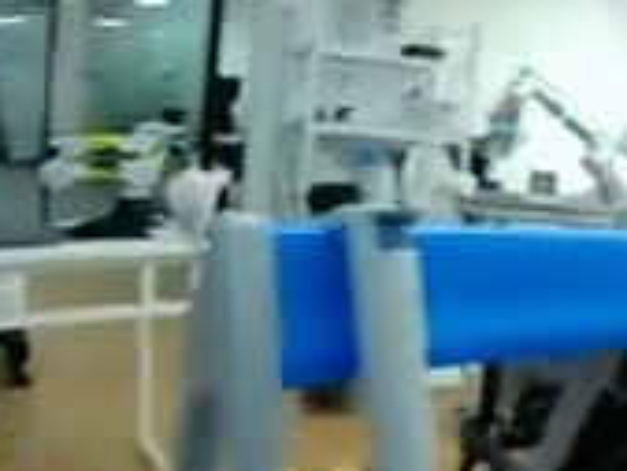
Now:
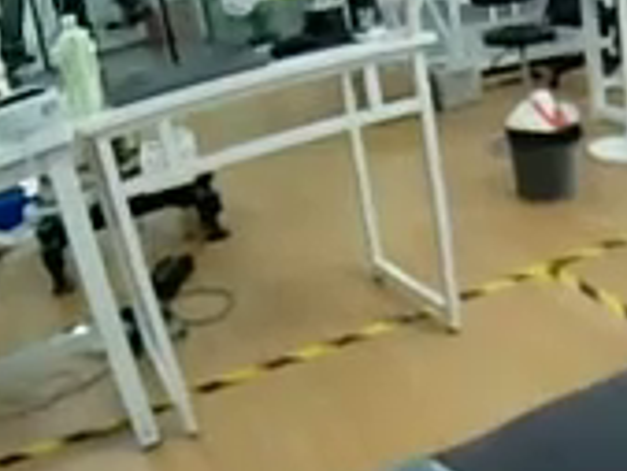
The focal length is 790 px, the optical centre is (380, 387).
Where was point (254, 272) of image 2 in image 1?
[38, 425]
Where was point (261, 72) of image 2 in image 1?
[55, 250]
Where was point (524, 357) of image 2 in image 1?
out of view
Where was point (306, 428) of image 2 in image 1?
out of view
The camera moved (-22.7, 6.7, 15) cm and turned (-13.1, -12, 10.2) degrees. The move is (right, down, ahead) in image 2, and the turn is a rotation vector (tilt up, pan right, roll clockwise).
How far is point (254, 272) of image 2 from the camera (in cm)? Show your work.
Same point in image 1: (38, 425)
Lens distortion: too large to triangulate
Depth ~ 252.0 cm
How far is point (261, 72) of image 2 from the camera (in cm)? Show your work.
Same point in image 1: (55, 250)
Lens distortion: too large to triangulate
Depth ~ 152.7 cm
